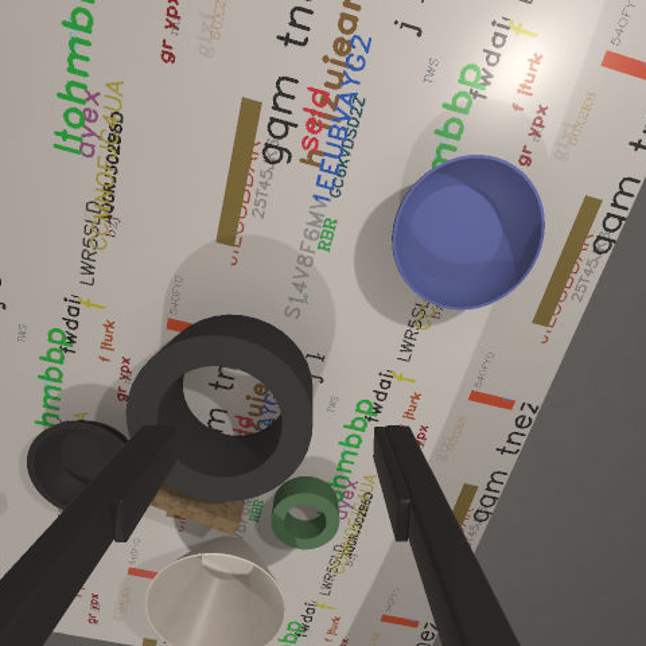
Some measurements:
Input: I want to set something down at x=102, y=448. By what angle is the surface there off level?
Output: 0°.
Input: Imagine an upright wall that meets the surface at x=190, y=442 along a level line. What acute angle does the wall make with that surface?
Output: 0°.
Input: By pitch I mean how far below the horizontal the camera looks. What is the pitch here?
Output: 74°.
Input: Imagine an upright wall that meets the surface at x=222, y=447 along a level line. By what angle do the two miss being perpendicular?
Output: 90°.
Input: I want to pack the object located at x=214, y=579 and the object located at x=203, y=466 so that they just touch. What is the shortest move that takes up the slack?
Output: 4.6 centimeters.
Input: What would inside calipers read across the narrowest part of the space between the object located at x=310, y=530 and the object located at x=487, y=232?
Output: 16.3 centimeters.
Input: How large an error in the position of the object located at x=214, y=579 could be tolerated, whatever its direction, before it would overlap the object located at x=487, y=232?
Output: 21.5 centimeters.
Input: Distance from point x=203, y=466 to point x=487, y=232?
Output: 23.7 centimeters.
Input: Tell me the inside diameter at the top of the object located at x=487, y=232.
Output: 8.5 centimeters.
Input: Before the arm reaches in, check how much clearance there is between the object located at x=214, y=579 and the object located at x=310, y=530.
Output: 1.9 centimeters.
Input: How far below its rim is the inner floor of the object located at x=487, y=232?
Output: 2.2 centimeters.
